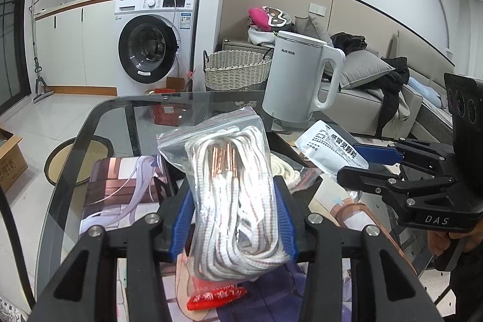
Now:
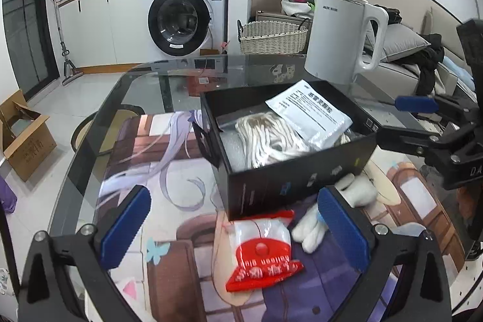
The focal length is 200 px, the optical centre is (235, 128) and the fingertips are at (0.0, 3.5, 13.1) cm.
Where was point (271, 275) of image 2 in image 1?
[220, 298]
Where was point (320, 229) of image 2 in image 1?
[261, 263]
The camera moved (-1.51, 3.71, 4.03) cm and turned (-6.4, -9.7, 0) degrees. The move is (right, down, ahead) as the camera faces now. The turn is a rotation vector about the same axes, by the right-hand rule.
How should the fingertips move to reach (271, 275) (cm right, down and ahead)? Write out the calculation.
Same point in image 1: (220, 298)
Lens distortion: too large to triangulate
Estimated depth ≈ 11.5 cm
Right of the camera ≈ 2.7 cm
Down from the camera ≈ 10.7 cm
From the fingertips = (right, down, depth) − fingertips = (2.7, 10.7, 11.5) − (0.0, 3.5, 13.1) = (2.7, 7.2, -1.6) cm
Is that point where the fingertips would close? no
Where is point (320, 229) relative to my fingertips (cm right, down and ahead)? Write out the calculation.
Same point in image 1: (261, 263)
Lens distortion: too large to triangulate
Estimated depth ≈ 15.0 cm
Right of the camera ≈ 7.6 cm
Down from the camera ≈ 9.0 cm
From the fingertips = (right, down, depth) − fingertips = (7.6, 9.0, 15.0) − (0.0, 3.5, 13.1) = (7.6, 5.5, 1.9) cm
Is that point where the fingertips would close? no
